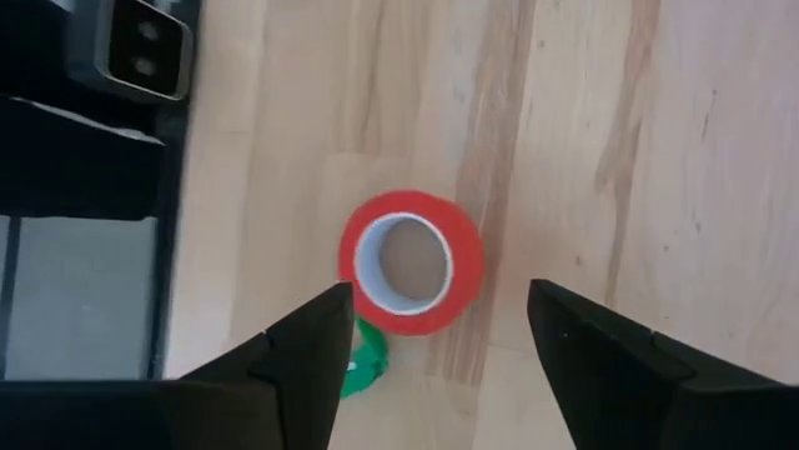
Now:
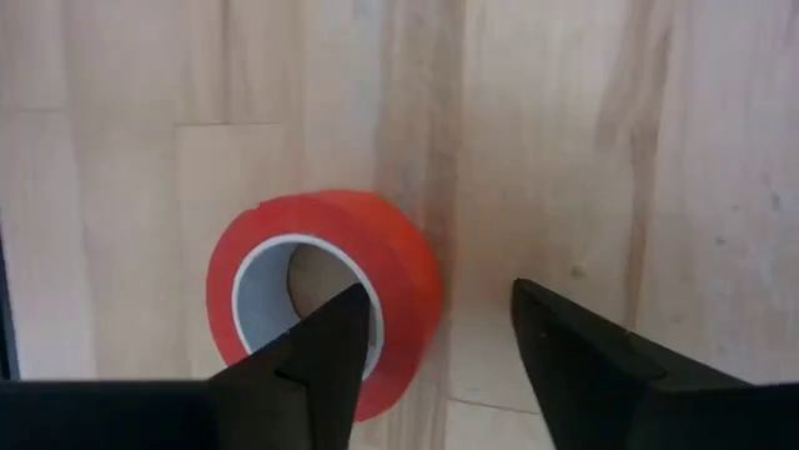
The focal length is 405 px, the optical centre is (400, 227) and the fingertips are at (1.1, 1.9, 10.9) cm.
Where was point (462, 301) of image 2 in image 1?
[503, 279]
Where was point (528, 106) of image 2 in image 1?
[555, 160]
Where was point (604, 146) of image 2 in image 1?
[599, 190]
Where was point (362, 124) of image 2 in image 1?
[452, 162]
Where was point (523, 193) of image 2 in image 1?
[548, 212]
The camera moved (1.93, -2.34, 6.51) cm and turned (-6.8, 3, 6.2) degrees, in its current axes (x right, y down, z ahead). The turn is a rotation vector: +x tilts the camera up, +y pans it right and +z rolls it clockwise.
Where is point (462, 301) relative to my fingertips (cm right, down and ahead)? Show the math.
In image 1: (503, 279)
Lens distortion: small
Corrected for the turn = (503, 279) rotated by (6.8, -3, -6.2) degrees = (482, 220)
Shift in y = 220 - 301 = -81 px
Pixels from centre = 220 - 227 = -7 px
Depth = (focal length * move down - pixels from centre * move ahead) / shift = (405 * (-2.34) - (-7) * 6.51) / (-81) = (-947.7 - (-45.57)) / (-81) = -902.13 / (-81) = 11.1 cm
Right of the camera = (x - centre x) * depth / focal length = (462 - 400) * 11.1 / 405 = 1.7 cm
Down from the camera = (y - centre y) * depth / focal length = (301 - 227) * 11.1 / 405 = 2.0 cm
From the fingertips = (right, down, depth) - fingertips = (1.7, 2.0, 11.1) - (1.1, 1.9, 10.9) = (0.6, 0.1, 0.2) cm
Would closing now pinch that exact spot? yes
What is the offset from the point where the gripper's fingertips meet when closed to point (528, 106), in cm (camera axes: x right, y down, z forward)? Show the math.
In image 1: (555, 160)
Lens distortion: small
Corrected for the turn = (555, 160) rotated by (6.8, -3, -6.2) degrees = (525, 96)
Shift in y = 96 - 106 = -10 px
Pixels from centre = 96 - 227 = -131 px
Depth = (focal length * move down - pixels from centre * move ahead) / shift = (405 * (-2.34) - (-131) * 6.51) / (-10) = (-947.7 - (-852.81)) / (-10) = -94.89 / (-10) = 9.5 cm
Right of the camera = (x - centre x) * depth / focal length = (528 - 400) * 9.5 / 405 = 3.0 cm
Down from the camera = (y - centre y) * depth / focal length = (106 - 227) * 9.5 / 405 = -2.8 cm
From the fingertips = (right, down, depth) - fingertips = (3.0, -2.8, 9.5) - (1.1, 1.9, 10.9) = (1.9, -4.7, -1.4) cm
Would closing now pinch that exact spot? no
